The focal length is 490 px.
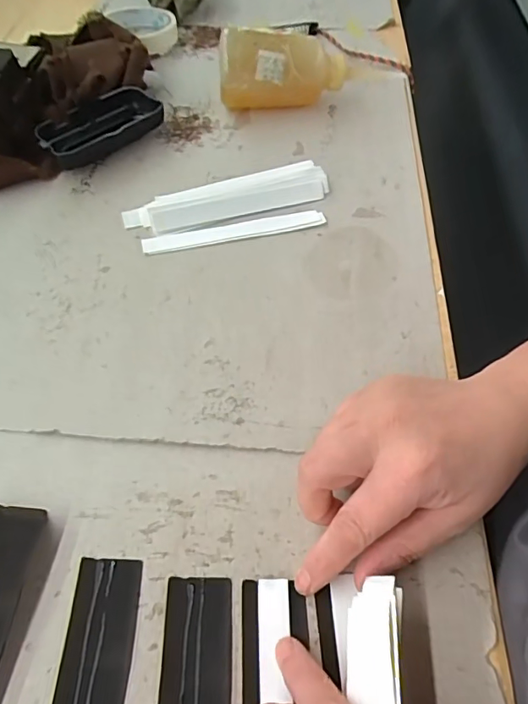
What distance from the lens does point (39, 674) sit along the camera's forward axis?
0.751ft

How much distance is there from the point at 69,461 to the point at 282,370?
0.139 m

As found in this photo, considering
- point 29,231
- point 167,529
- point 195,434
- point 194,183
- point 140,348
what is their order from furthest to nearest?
point 194,183 → point 29,231 → point 140,348 → point 195,434 → point 167,529

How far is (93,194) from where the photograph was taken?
41.9 cm

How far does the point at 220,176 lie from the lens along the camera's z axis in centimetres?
43.3

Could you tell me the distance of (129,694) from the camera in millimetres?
225

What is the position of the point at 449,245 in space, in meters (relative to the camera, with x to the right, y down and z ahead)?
(0.739, -0.422, 1.959)

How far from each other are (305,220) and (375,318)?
0.109 metres

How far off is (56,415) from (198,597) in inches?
5.38

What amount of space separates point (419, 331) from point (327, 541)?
0.164 meters

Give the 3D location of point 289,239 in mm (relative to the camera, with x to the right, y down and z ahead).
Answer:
(20, -89, 389)

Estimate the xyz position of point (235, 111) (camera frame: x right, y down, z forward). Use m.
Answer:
(-0.028, -0.235, 0.481)

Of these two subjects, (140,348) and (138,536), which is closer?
(138,536)

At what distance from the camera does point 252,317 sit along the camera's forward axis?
34.4 cm

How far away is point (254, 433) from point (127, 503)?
0.266 feet

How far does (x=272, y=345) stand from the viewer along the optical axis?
328 millimetres

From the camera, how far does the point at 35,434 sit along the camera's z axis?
11.54 inches

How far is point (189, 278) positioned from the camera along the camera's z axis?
364mm

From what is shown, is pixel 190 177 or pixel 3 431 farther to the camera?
pixel 190 177

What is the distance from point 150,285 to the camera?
1.184 ft

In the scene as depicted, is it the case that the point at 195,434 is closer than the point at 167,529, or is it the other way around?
the point at 167,529

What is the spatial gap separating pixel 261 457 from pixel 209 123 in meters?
0.343

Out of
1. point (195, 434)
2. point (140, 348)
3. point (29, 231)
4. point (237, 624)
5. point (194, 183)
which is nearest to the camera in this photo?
point (237, 624)
